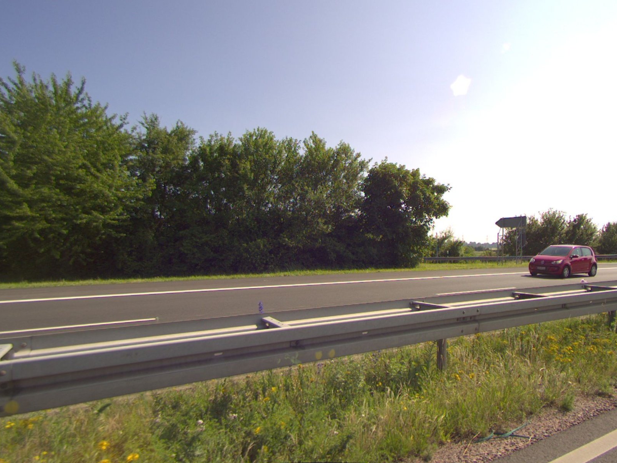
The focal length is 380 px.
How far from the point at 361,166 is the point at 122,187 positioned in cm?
1452

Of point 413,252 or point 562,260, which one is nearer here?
point 562,260

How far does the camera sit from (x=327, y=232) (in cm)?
2399

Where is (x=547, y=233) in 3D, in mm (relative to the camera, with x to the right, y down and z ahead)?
(27417, 214, 42326)

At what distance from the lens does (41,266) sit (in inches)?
924

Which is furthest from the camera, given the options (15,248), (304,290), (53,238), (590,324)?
(15,248)

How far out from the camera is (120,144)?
76.3 feet

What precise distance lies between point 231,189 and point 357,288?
1279 cm

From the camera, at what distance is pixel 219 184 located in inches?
891

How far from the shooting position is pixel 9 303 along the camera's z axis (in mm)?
9176

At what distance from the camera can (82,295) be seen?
33.4 ft

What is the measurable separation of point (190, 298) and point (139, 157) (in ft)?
56.7

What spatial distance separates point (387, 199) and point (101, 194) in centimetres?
1678

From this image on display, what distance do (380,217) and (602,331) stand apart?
17285 mm

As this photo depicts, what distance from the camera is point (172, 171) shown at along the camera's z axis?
24.0 m

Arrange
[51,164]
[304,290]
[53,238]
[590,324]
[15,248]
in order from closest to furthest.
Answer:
[590,324], [304,290], [53,238], [51,164], [15,248]

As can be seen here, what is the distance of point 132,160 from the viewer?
23272 millimetres

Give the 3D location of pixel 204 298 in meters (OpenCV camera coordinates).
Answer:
(-2.68, 1.67, 9.93)

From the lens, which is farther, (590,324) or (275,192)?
(275,192)

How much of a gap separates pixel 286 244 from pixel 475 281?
10589 mm

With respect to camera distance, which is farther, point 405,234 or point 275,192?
point 405,234

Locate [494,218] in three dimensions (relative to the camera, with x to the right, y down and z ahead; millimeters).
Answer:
(14194, -944, 28319)

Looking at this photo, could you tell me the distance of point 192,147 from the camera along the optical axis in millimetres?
24553
